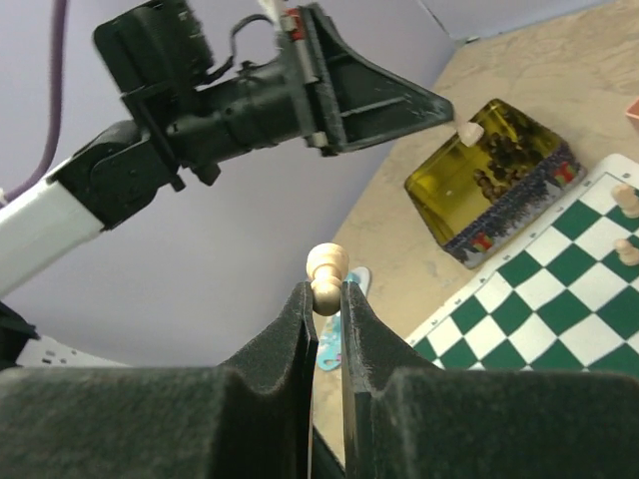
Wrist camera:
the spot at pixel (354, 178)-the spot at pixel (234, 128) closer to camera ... The spot at pixel (234, 128).
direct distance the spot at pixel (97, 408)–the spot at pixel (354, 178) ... 83.2 centimetres.
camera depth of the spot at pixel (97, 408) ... 3.2 centimetres.
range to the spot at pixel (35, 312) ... 67.4 centimetres.
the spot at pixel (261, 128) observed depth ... 31.7 centimetres.
